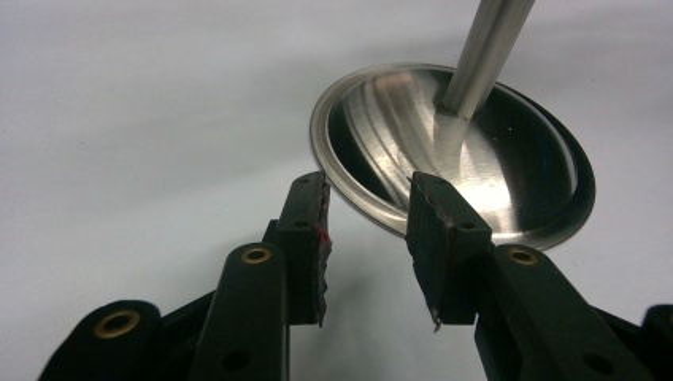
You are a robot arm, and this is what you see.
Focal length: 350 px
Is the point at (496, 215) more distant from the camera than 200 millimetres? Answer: nope
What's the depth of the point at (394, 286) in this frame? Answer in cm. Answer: Around 12.6 centimetres.
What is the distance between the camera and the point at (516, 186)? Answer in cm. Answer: Somewhere near 16.0 centimetres.
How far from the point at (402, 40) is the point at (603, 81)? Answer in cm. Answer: roughly 14.8 centimetres
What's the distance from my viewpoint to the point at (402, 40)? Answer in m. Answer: Depth: 0.262 metres.
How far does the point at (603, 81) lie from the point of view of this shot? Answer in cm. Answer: It's about 24.7 centimetres away.
